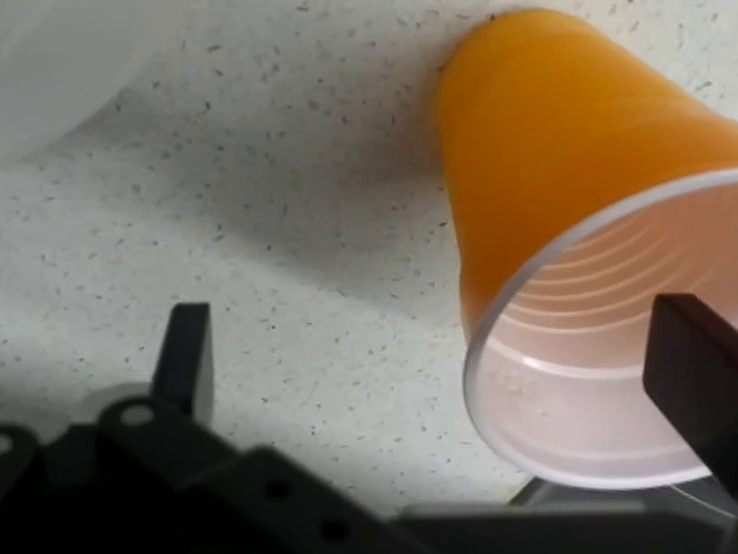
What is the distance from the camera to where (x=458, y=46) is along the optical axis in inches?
10.17

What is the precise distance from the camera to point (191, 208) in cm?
28.5

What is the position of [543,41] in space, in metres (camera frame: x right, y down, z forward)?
(0.048, -0.066, 0.233)

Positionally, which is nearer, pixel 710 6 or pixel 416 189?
pixel 710 6

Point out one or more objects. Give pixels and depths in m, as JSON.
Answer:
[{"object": "orange cup", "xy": [538, 116], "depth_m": 0.202}]

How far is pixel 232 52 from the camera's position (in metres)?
0.249

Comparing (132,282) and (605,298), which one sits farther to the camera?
(132,282)

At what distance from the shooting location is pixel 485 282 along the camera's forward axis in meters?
0.181

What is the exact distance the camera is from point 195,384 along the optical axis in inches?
5.02

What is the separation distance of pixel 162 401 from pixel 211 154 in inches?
6.53

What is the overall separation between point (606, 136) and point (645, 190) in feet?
0.084

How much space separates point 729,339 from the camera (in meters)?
0.147

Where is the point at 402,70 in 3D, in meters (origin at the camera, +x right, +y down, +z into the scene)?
(0.010, -0.066, 0.261)

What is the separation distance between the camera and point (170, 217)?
11.28 inches

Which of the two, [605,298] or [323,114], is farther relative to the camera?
[323,114]

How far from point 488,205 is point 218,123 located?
0.359 feet

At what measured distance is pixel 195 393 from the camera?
5.02 inches

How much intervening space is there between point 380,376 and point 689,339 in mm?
208
